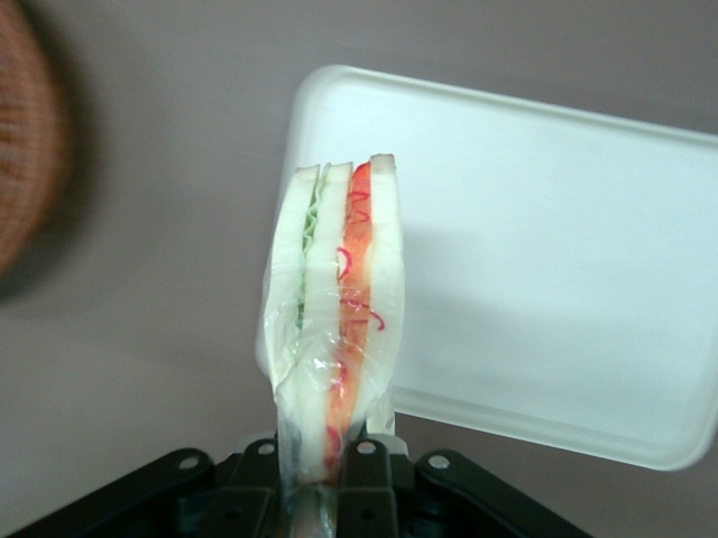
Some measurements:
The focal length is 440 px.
(1) Which one is deeper in the image, the tray at x=560, y=258 or the spot at x=26, y=337?
Solution: the spot at x=26, y=337
(2) Estimate depth: the spot at x=112, y=465.
Solution: 16.5 inches
(3) Pick the nearer of the spot at x=346, y=232 and the spot at x=415, y=500.
Solution: the spot at x=415, y=500
